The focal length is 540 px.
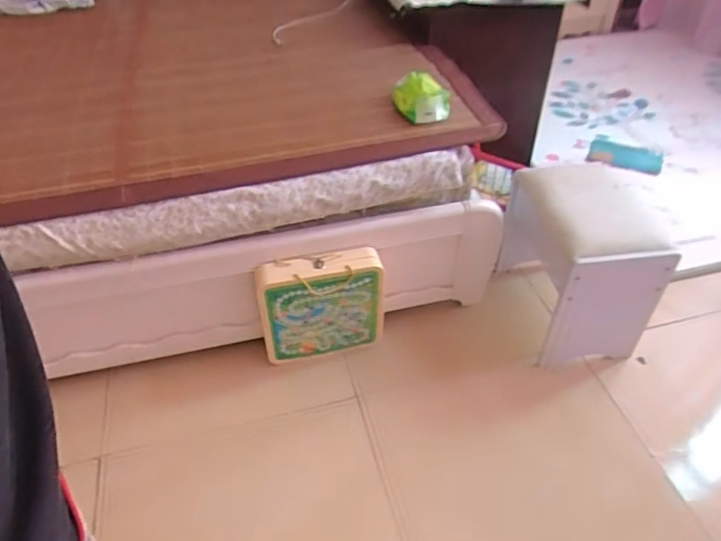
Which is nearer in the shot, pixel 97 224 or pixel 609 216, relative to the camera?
pixel 97 224

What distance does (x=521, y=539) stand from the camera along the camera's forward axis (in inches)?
43.83

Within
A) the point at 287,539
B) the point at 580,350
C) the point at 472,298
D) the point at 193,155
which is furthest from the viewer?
the point at 472,298

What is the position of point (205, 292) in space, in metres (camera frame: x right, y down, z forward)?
(-0.386, 0.055, 1.335)

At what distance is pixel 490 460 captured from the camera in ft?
4.09

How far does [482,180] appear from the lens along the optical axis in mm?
1772

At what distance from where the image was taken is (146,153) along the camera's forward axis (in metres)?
1.26

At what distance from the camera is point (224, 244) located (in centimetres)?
128.4

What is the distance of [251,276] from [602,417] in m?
0.91

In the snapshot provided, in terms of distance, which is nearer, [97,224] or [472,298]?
[97,224]

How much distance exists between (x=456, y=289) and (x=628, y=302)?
1.527 feet

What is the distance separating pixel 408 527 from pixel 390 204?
0.75 metres

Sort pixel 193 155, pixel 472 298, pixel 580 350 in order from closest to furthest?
pixel 193 155 → pixel 580 350 → pixel 472 298

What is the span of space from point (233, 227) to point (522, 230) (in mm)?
863

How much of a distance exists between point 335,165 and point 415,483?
0.79 meters

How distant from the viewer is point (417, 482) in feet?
4.01

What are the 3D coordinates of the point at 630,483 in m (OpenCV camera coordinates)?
(0.579, 0.456, 1.152)

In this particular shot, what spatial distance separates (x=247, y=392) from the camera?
4.568 feet

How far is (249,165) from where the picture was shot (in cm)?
128.4

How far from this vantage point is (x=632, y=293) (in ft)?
4.17

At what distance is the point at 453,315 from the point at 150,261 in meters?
0.84

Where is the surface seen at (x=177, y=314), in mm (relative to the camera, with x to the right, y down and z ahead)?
(-462, 111, 1355)

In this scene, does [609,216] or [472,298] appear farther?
[472,298]
